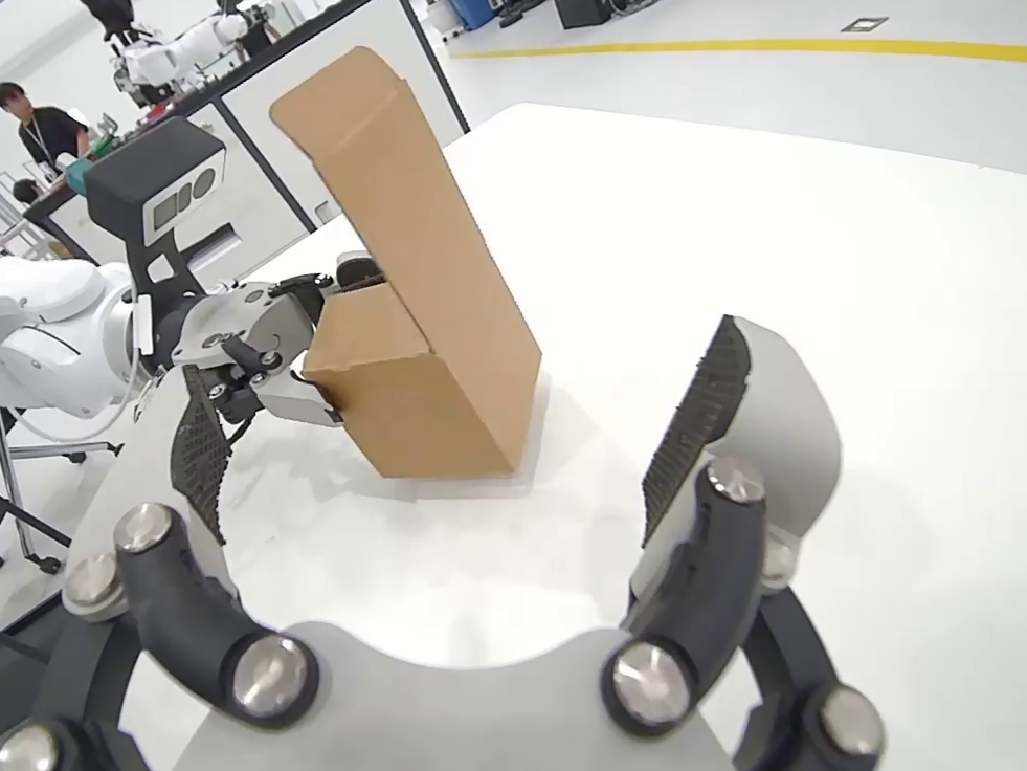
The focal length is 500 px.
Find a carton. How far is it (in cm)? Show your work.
Position in the image: (427, 328)
Opposite edges: (290, 90), (478, 477)
Apparent size = sqrt((478 - 290)^2 + (477 - 90)^2) = 430 px
Actual size: about 18.3 cm
Depth = focal length * actual size / apparent size = 500 * 18.3 / 430 = 21.3 cm
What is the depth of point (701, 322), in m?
0.279
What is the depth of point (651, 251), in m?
0.344
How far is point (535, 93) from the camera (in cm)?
312.5
